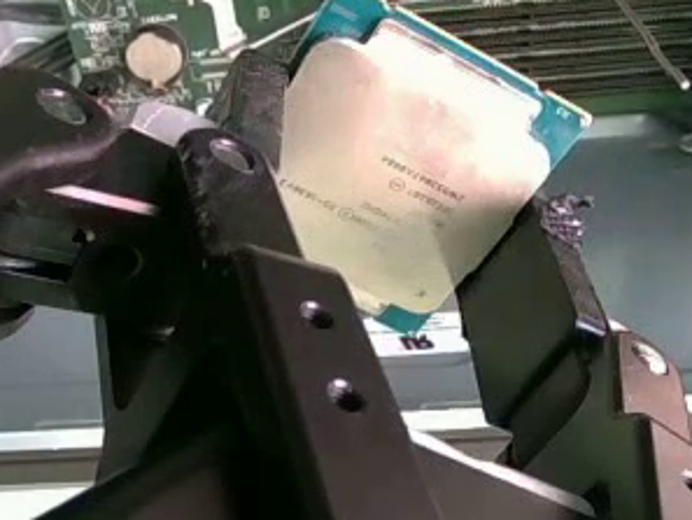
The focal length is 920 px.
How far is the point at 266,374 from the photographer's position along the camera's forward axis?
79mm

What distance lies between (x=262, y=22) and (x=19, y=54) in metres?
0.10

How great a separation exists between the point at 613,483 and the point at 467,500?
0.02 metres

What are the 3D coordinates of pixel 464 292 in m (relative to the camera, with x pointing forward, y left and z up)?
(0.154, -0.020, -0.005)

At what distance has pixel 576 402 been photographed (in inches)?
4.56

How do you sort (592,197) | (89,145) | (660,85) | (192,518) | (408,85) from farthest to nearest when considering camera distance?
(660,85)
(592,197)
(408,85)
(89,145)
(192,518)

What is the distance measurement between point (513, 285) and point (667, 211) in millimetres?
181

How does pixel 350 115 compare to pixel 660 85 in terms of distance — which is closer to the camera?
pixel 350 115

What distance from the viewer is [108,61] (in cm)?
33.1

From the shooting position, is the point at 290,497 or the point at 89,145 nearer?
the point at 290,497

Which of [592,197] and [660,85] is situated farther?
[660,85]

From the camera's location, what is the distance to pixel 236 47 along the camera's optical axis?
0.33m

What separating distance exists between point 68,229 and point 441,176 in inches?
2.37

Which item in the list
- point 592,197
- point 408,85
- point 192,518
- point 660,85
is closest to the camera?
point 192,518

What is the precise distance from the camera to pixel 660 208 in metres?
0.30

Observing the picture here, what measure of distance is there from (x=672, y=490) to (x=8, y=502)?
0.20 m

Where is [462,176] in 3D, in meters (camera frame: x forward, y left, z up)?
(0.143, -0.018, 0.013)

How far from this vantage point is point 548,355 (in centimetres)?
12.6

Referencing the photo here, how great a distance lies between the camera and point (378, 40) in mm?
135

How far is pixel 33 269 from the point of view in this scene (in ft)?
0.35

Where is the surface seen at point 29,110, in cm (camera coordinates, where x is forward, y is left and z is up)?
(10.0, 3.5, 1.6)

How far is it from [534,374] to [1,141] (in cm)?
7.6

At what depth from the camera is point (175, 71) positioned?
0.33 meters
